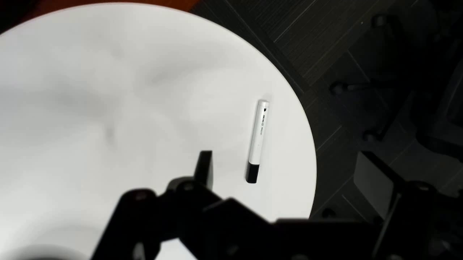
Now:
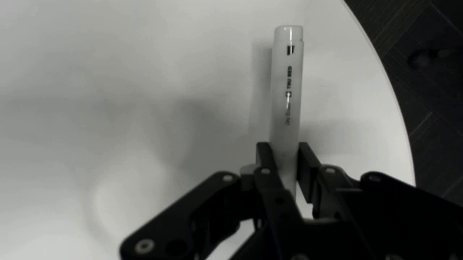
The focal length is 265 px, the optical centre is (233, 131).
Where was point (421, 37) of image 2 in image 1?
[339, 72]
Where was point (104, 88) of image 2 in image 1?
[193, 122]
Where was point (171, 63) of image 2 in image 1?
[223, 115]
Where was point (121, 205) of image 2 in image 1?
[189, 173]
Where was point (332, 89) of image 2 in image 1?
[285, 130]
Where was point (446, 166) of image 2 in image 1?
[346, 164]
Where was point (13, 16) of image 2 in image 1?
[161, 90]
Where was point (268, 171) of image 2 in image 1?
on the gripper
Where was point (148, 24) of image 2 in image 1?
[217, 99]
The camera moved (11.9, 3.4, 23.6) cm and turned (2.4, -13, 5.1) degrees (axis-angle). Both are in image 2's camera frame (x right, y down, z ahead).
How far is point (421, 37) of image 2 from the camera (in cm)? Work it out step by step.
Same point in image 1: (339, 72)
Lens distortion: small
Without the rotation = (339, 72) rotated by (-2.4, 13, -5.1) degrees = (409, 64)
Parallax in y = 64 - 37 = 27 px
Pixels from centre = 64 - 131 = -67 px
Depth = (focal length × move down - pixels from centre × move ahead) / parallax = (265 × 3.4 - (-67) × 23.6) / 27 = (901 - (-1581.2)) / 27 = 2482.2 / 27 = 91.9 cm
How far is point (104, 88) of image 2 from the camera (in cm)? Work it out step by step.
Same point in image 1: (193, 122)
Lens distortion: small
Without the rotation = (193, 122) rotated by (-2.4, 13, -5.1) degrees = (253, 134)
Parallax in x = 253 - 104 = 149 px
Pixels from centre = 253 - 233 = 20 px
Depth = (focal length × move right - pixels from centre × move ahead) / parallax = (265 × 11.9 - 20 × 23.6) / 149 = (3153.5 - 472) / 149 = 2681.5 / 149 = 18.0 cm
